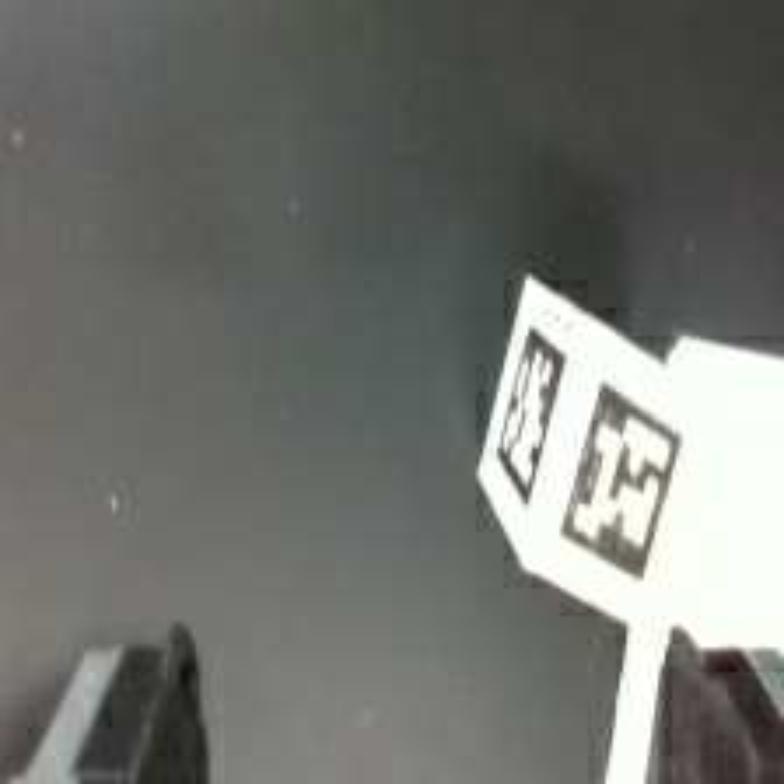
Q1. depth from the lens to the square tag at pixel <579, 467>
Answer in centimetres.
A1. 11 cm or so.

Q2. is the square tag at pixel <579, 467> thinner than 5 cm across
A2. Yep.

